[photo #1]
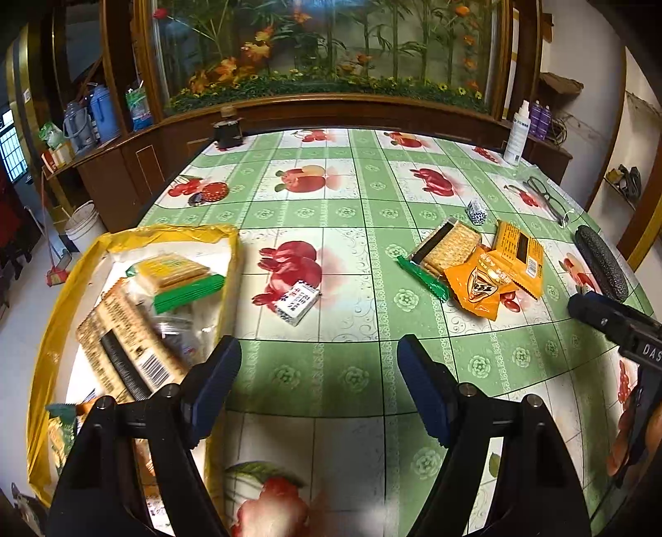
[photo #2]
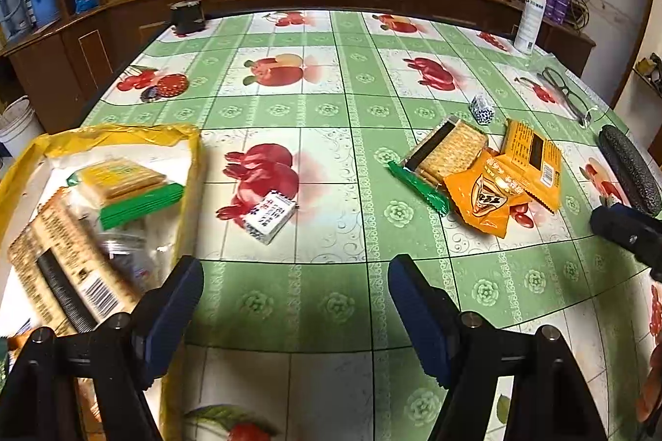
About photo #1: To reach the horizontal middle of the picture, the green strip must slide left.
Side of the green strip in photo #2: right.
